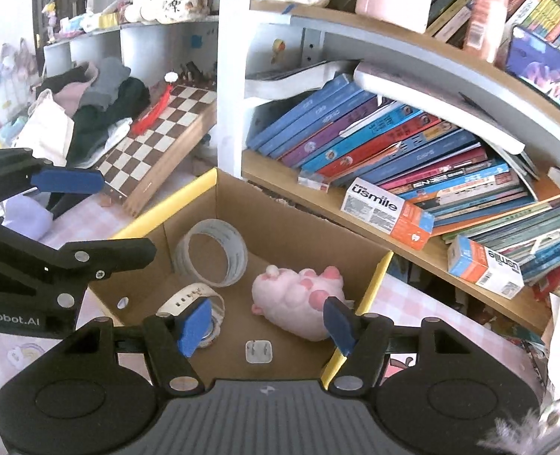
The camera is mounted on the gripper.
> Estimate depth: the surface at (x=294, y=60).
533mm
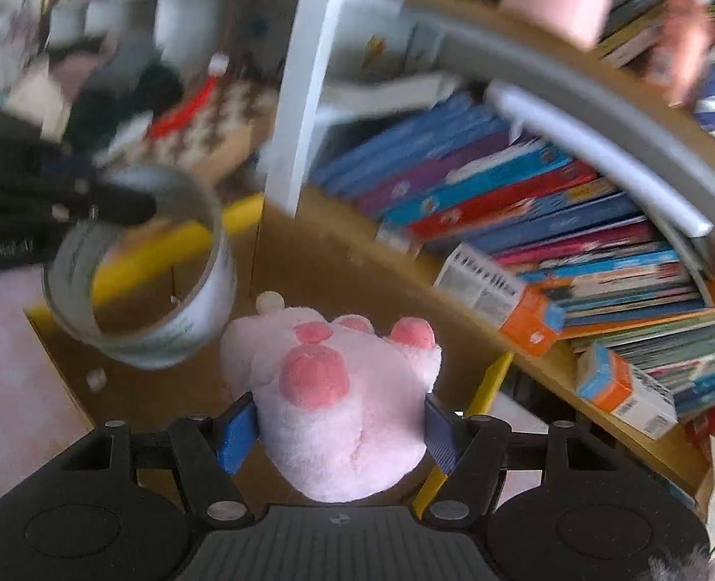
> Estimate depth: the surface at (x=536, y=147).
336mm
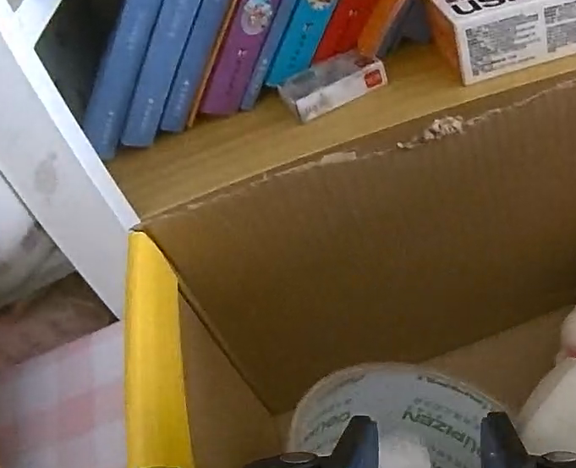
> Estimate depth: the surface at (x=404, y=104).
324mm
